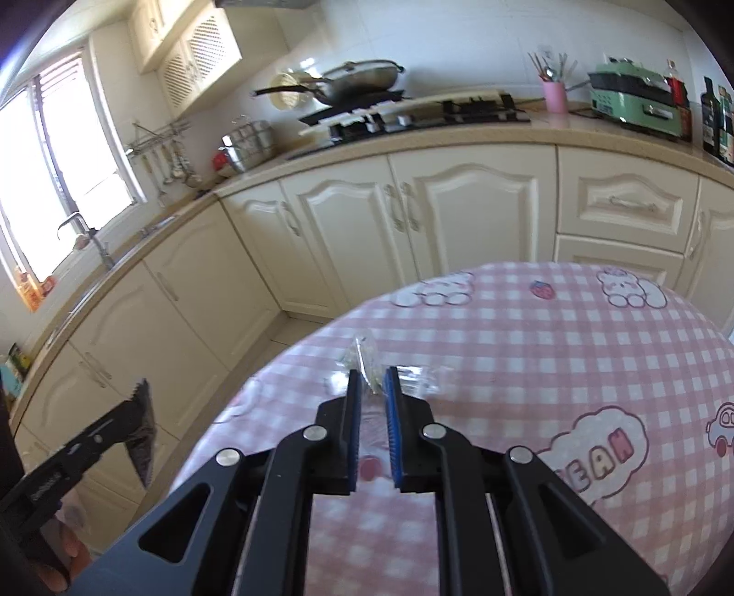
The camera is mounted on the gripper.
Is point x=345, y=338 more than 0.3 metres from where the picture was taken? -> No.
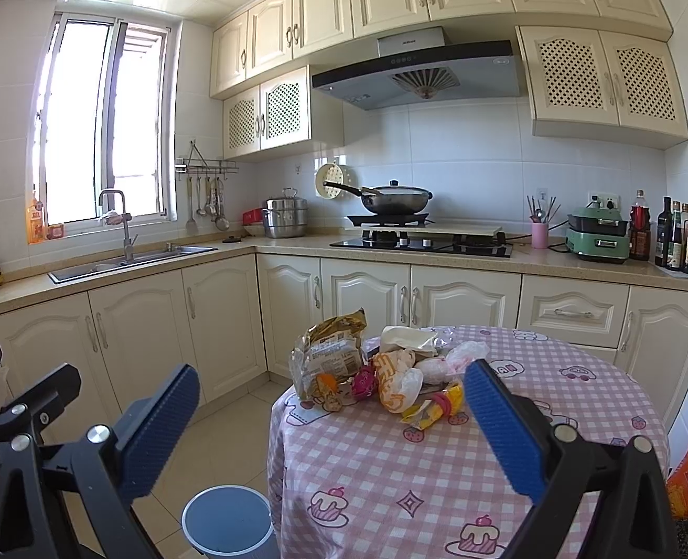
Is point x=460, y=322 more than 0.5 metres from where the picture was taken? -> Yes.
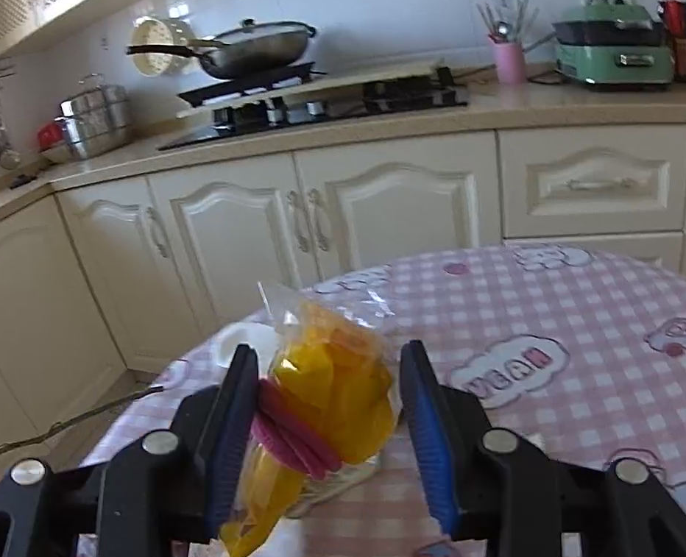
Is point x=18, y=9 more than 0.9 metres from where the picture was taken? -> Yes.
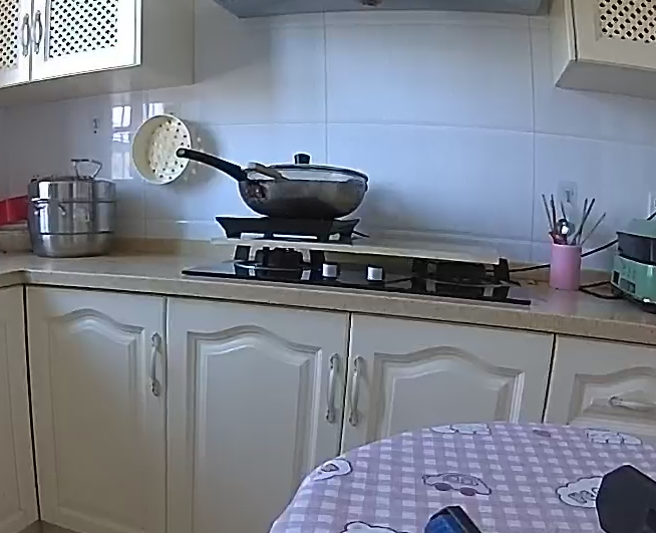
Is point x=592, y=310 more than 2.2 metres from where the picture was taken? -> No.
